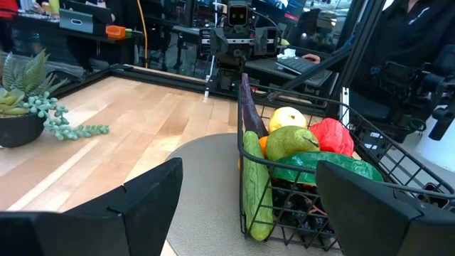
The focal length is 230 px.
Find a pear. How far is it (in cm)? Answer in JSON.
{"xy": [291, 139], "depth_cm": 31.9}
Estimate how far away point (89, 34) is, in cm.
192.7
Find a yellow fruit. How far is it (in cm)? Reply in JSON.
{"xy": [288, 116], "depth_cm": 43.5}
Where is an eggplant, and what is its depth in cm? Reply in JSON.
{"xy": [253, 121], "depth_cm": 43.9}
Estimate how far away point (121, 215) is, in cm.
5.7
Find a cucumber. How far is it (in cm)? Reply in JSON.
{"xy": [254, 176], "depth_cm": 31.6}
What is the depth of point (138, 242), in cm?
6.6
